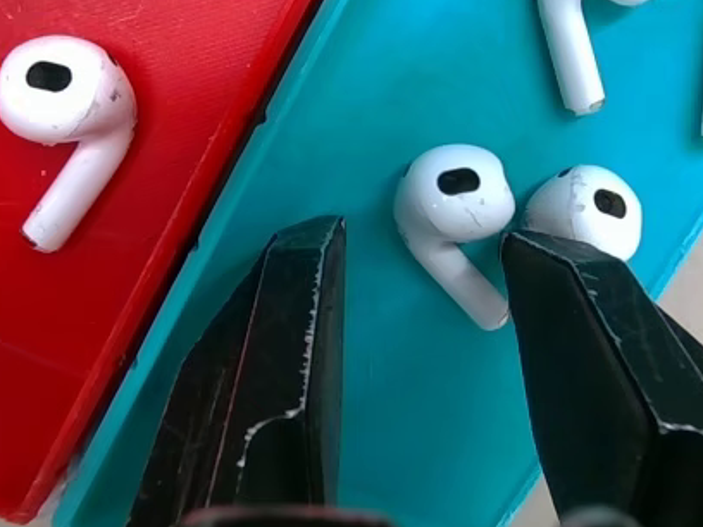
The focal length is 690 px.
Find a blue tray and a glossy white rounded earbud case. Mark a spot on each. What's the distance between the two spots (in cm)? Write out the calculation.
Blue tray: at (419, 57), depth ≈ 10.2 cm
Glossy white rounded earbud case: at (64, 92), depth ≈ 8.6 cm
Difference across the image ≈ 4.6 cm
Depth difference = 10.2 − 8.6 = 1.6 cm
Straight-line distance = √(difference across the image² + depth difference²) = √(4.6² + 1.6²) = 4.9 cm
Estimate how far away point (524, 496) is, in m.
0.114
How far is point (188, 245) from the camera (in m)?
0.082
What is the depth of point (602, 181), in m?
0.102
